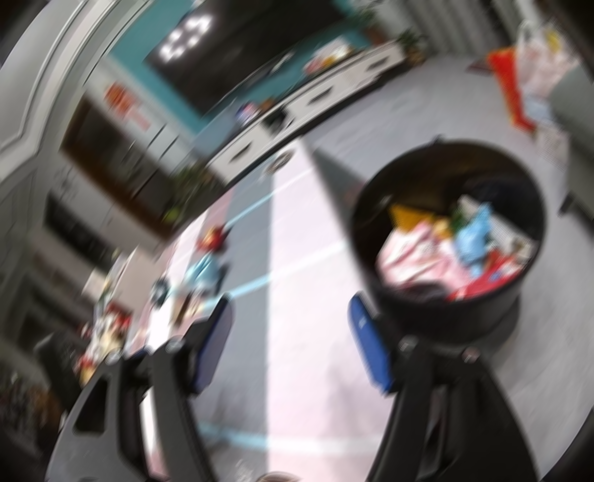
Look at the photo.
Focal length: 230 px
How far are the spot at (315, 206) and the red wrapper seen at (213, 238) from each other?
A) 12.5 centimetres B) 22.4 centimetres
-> B
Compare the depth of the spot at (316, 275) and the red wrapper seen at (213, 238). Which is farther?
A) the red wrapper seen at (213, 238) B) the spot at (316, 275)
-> A
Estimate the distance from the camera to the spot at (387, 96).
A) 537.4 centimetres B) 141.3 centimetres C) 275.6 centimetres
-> B
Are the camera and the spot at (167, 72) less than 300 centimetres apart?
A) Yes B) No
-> A
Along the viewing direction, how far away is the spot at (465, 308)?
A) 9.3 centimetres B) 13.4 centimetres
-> B
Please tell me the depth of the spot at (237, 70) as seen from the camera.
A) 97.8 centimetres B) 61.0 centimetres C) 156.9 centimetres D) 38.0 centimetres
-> C
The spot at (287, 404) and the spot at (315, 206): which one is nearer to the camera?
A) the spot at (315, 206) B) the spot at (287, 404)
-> B
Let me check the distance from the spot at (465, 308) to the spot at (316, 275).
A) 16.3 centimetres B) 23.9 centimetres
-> A
